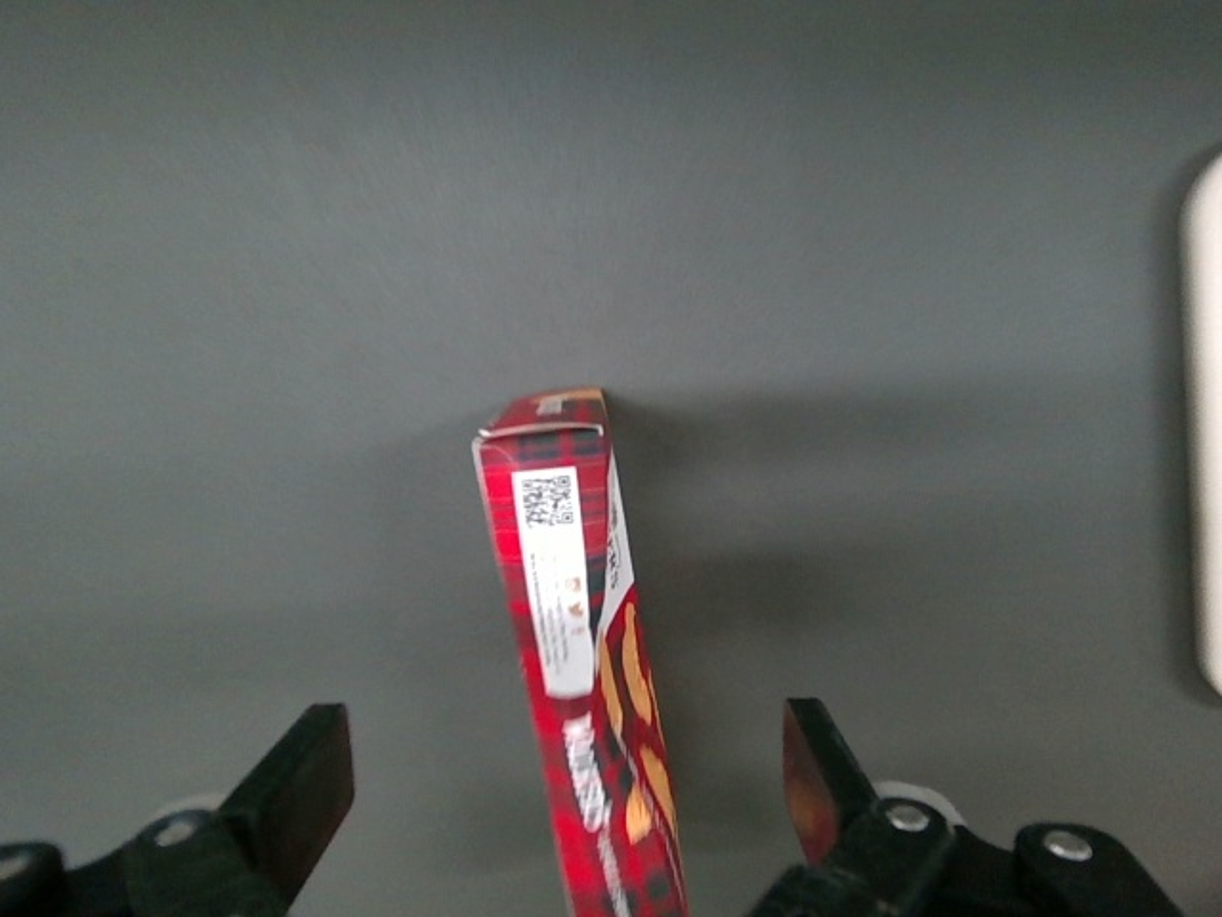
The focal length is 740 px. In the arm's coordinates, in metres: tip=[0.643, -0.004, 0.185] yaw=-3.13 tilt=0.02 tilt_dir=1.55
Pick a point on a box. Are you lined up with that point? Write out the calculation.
Box: pixel (573, 593)
Going straight down, the gripper lands at: (575, 603)
Gap right in the picture: about -0.001 m
Gap up in the picture: about 0.003 m
Picture right, in the arm's axes = (cos(yaw), sin(yaw)) = (cos(-3.13), sin(-3.13)) = (-1.000, -0.012)
Picture up, in the arm's axes = (-sin(yaw), cos(yaw)) = (0.012, -1.000)
Move = gap right * picture right + gap up * picture up = -0.001 * (-1.000, -0.012) + 0.003 * (0.012, -1.000) = (0.001, -0.003) m
New position = tip + move = (0.643, -0.004) + (0.001, -0.003) = (0.644, -0.007) m
Distance to move = sqrt(0.001^2 + (-0.003)^2) = 0.003 m
Lined up (within 0.02 m)? 0.003 < 0.02, so yes
